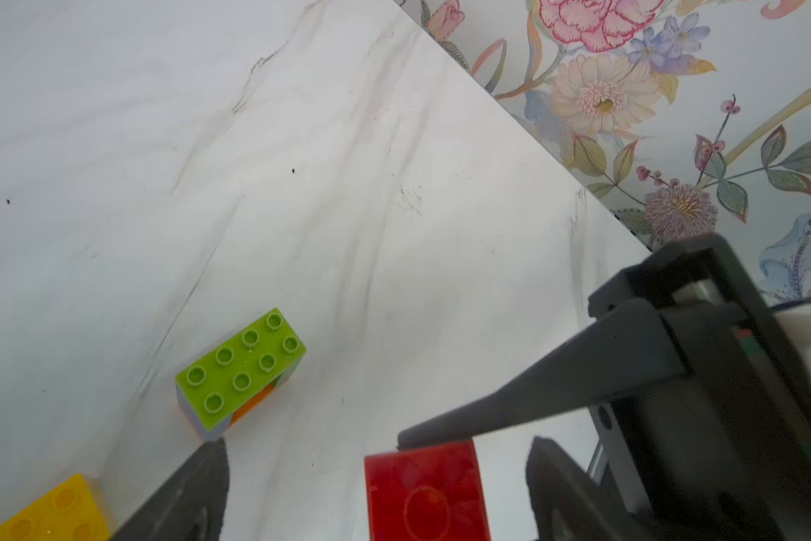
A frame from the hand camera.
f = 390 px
Operator: Does the yellow brick at (60, 528) appear somewhere other than right of the photo's centre? Format: JSON
Robot: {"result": "yes"}
Operator: Of the yellow brick at (60, 528) and the lime-green lego brick at (228, 377), how many sit further left in the photo than the lime-green lego brick at (228, 377): one or none? Format: JSON
Robot: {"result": "one"}
Operator: If the gripper drifted off the lime-green lego brick at (228, 377) and ended up over the red lego brick at (429, 530), which way did it drift, left or right? Format: JSON
Robot: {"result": "right"}
